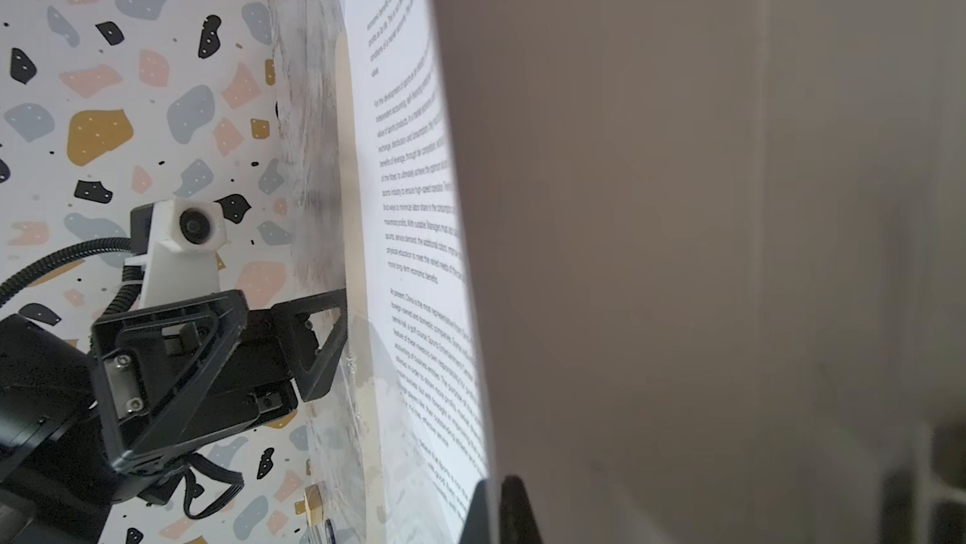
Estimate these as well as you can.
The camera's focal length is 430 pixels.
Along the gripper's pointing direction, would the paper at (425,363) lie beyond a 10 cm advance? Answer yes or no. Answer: no
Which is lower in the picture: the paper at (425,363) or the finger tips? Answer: the finger tips
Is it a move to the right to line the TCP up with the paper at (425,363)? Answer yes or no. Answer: no
